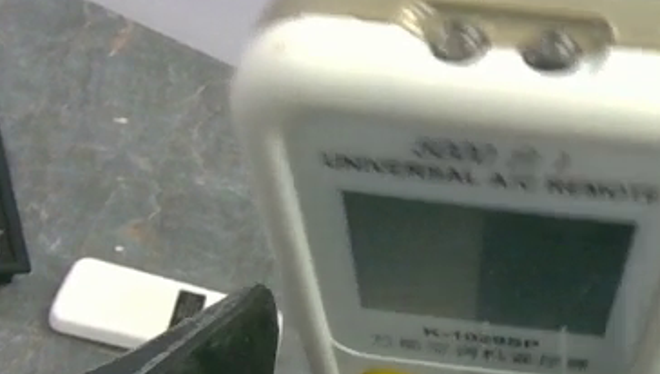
### So how far away from us is point column 67, row 262 in this picture?
21.8in

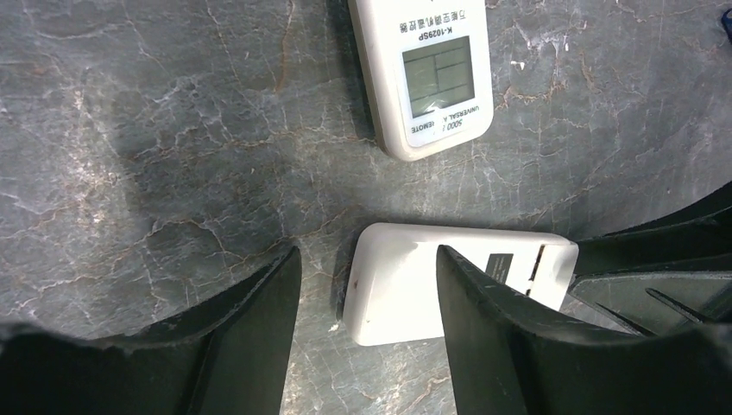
### So how far away from us is point column 154, row 205 in this picture?
4.9in

